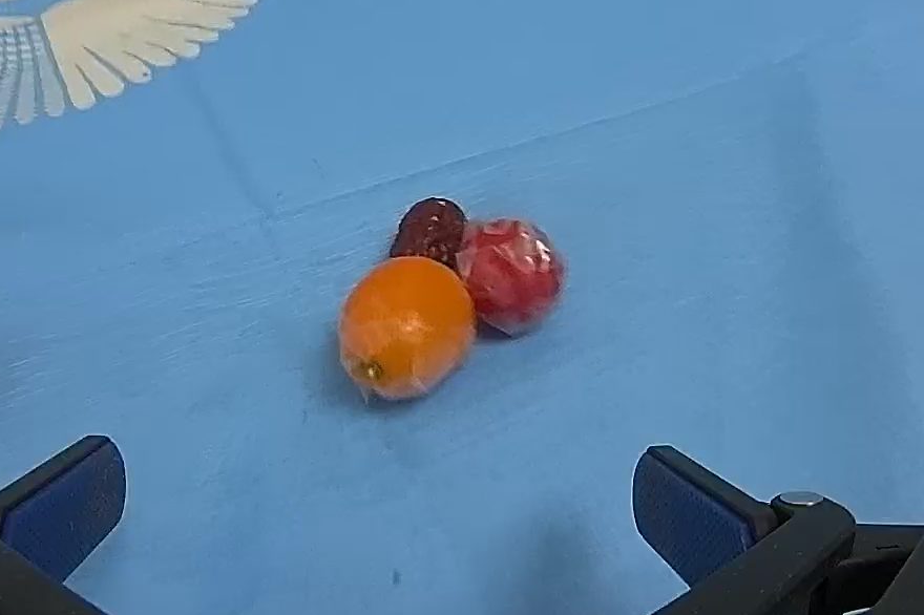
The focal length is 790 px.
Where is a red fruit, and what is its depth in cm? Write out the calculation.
Pixel: (511, 273)
Edges: (490, 221), (536, 324)
Size in pixels = sqrt((536 - 490)^2 + (324 - 221)^2) = 113 px
Actual size ≈ 3.1 cm
Distance from the camera = focal length * actual size / size in pixels = 790 * 3.1 / 113 = 21.7 cm
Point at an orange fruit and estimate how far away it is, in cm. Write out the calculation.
Pixel: (406, 320)
Edges: (350, 375), (459, 278)
Size in pixels = sqrt((459 - 350)^2 + (375 - 278)^2) = 146 px
Actual size ≈ 3.7 cm
Distance from the camera = focal length * actual size / size in pixels = 790 * 3.7 / 146 = 20.0 cm
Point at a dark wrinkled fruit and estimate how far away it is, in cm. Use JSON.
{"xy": [429, 230], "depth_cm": 23.1}
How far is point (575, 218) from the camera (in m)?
0.258
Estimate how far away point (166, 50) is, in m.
0.356
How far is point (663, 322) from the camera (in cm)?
22.2
